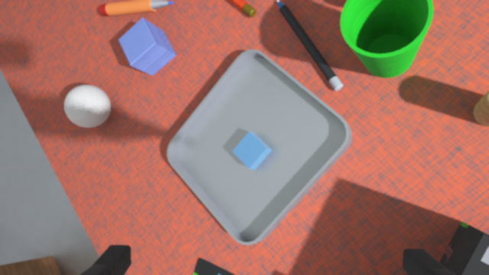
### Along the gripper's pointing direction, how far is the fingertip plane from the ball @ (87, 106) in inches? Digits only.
12.1

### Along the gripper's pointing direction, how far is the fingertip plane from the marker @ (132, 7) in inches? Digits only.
14.2

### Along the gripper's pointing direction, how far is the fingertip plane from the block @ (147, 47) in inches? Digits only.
11.6

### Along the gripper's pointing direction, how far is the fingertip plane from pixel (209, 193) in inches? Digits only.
10.2

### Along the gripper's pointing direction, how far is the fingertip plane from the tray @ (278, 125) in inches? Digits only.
9.6

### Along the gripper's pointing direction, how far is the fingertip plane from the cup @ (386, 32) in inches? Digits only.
8.5

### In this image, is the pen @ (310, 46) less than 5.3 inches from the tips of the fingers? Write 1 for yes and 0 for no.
0

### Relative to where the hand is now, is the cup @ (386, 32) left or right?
right

